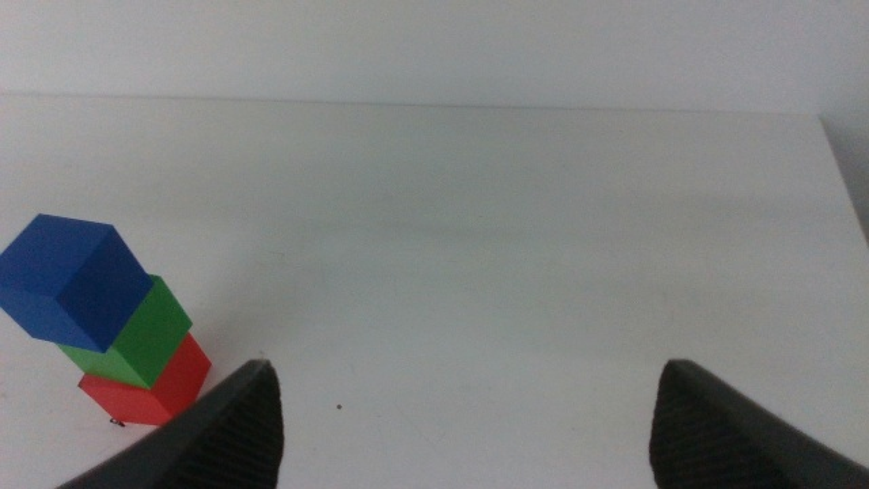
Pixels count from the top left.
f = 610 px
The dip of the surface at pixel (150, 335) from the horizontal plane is 87°.
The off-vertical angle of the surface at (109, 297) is 5°.
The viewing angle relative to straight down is 43°.
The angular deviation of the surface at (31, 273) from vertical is 86°.
